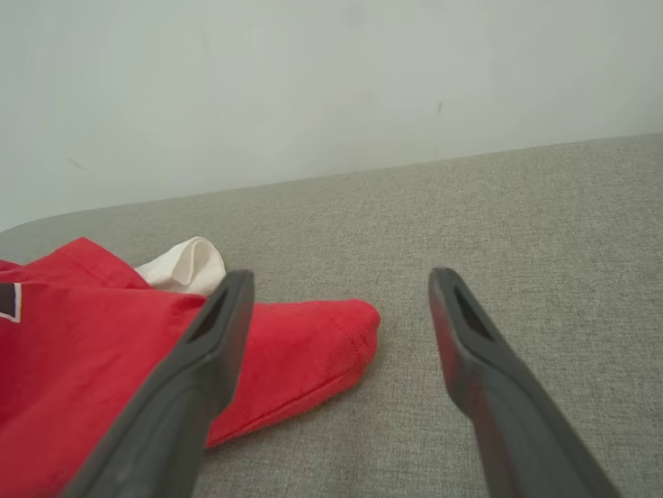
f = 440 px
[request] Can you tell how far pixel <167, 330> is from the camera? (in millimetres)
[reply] Approx. 191 mm
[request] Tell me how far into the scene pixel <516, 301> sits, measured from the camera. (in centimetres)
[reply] Approx. 19.5 cm
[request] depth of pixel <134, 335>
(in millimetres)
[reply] Approx. 190 mm
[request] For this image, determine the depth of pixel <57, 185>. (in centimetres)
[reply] Approx. 69.7 cm
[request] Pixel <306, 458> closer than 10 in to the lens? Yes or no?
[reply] Yes
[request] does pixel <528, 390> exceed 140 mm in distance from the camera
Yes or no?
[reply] No
